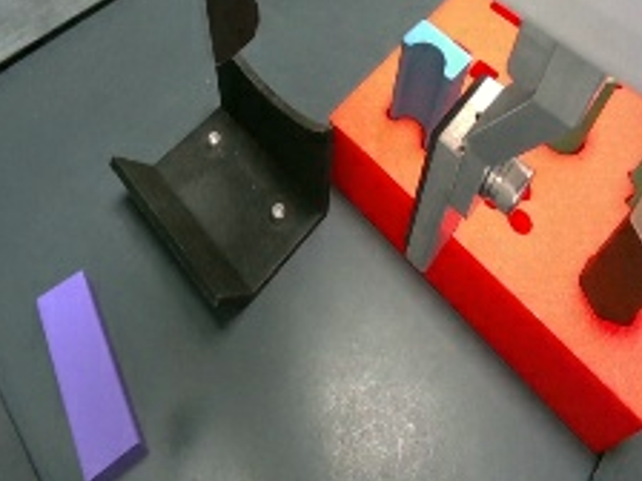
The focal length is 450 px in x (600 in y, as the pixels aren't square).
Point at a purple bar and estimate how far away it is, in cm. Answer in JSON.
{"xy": [90, 376], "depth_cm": 26.8}
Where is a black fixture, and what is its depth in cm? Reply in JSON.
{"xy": [227, 190], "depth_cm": 34.5}
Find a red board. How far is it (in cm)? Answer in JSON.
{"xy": [528, 276], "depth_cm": 26.7}
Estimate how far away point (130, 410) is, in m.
0.264
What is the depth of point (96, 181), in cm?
35.6
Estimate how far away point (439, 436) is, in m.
0.274
